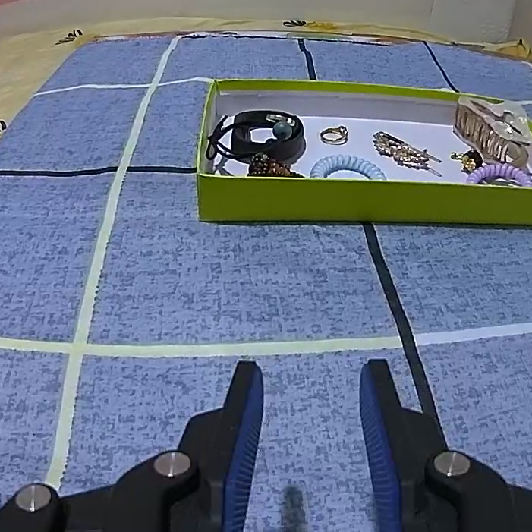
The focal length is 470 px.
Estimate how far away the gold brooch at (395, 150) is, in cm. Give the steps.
Actual span ≈ 5.2 cm
Edge pixels: (373, 140), (433, 167)
Span in the image = √((433 - 373)² + (167 - 140)²) = 66 px
Depth = focal length × actual span / span in the image = 470 × 5.2 / 66 = 37.0 cm
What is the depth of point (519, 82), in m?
0.53
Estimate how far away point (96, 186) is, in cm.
29.7
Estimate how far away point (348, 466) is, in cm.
17.5
